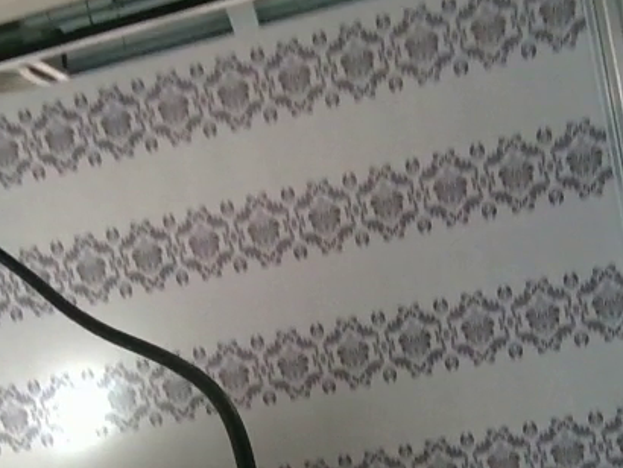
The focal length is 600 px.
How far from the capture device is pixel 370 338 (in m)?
0.583

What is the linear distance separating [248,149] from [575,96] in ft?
0.981

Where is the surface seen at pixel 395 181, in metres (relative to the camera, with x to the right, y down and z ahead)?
(0.078, -0.048, 0.580)

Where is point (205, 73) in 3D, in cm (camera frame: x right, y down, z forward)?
(-10.2, -15.3, 57.9)

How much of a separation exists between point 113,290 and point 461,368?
0.349 metres

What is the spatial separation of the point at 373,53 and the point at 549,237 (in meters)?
0.235

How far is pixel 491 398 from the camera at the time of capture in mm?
583

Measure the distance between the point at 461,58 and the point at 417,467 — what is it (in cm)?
38.9

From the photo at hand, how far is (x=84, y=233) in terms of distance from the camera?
1.902 feet

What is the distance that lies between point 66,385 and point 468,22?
0.523 meters

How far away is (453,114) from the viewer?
0.578 metres

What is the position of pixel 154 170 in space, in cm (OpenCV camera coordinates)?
(-15.5, -6.2, 58.0)

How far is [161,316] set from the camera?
1.910 ft

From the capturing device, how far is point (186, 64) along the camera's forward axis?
0.579 metres

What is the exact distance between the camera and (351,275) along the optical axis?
58.2 cm

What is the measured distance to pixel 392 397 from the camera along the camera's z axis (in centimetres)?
58.4

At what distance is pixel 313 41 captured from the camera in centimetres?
57.8

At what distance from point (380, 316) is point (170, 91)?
29.7cm
